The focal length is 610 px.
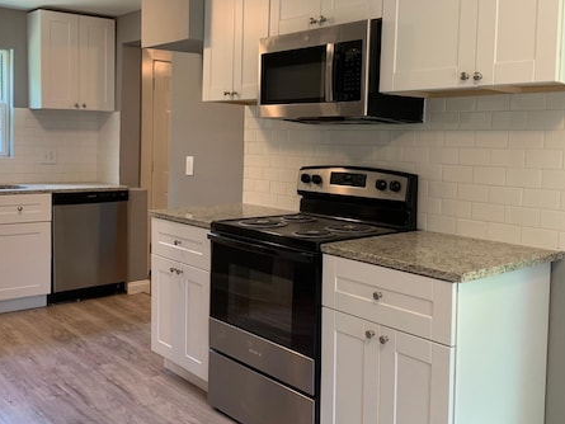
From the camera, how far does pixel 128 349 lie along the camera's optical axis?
12.4 feet

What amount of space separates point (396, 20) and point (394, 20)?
0.5 inches

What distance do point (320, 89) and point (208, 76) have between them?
104cm

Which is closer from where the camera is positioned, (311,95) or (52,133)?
(311,95)

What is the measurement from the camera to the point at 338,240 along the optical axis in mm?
2390

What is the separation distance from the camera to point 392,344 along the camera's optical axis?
6.79ft

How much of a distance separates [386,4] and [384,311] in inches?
48.8

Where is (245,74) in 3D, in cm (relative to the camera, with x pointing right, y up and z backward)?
(-19, 73, -320)

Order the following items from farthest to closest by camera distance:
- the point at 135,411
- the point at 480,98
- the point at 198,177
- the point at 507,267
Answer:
the point at 198,177, the point at 135,411, the point at 480,98, the point at 507,267

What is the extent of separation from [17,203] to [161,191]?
1463 millimetres

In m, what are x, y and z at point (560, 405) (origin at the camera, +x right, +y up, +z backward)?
(1.05, -0.73, -2.31)

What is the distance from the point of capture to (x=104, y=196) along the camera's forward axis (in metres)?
4.82

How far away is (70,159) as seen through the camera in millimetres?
5256

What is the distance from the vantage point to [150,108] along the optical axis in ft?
17.6

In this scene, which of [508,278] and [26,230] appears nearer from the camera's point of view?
[508,278]

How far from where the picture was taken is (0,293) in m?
4.43

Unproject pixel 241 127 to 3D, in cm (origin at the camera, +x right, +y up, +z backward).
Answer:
(-27, 56, -401)

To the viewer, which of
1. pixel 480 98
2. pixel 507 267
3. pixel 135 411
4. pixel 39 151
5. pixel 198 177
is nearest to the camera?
pixel 507 267

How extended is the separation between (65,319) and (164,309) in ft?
4.68

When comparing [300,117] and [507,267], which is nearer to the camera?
[507,267]

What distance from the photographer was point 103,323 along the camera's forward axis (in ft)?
14.1

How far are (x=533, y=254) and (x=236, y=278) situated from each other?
1251 mm

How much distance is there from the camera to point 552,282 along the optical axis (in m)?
2.29
